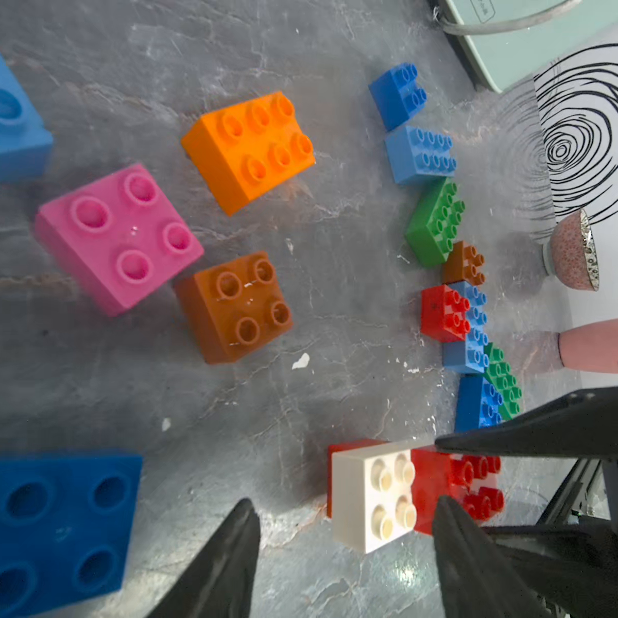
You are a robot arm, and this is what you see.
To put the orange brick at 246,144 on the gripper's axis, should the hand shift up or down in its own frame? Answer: up
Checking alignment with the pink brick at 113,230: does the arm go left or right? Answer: left
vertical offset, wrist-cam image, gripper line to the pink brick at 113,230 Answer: 2.5 in up
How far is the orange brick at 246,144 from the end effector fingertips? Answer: 5.0 in
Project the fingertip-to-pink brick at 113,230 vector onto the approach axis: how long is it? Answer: 1.5 in
